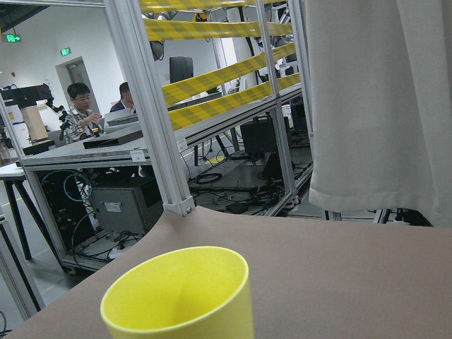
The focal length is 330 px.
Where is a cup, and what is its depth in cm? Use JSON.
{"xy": [187, 293], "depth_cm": 20.4}
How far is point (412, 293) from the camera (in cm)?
24.5
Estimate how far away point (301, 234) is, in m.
0.362
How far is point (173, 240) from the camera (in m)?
0.408
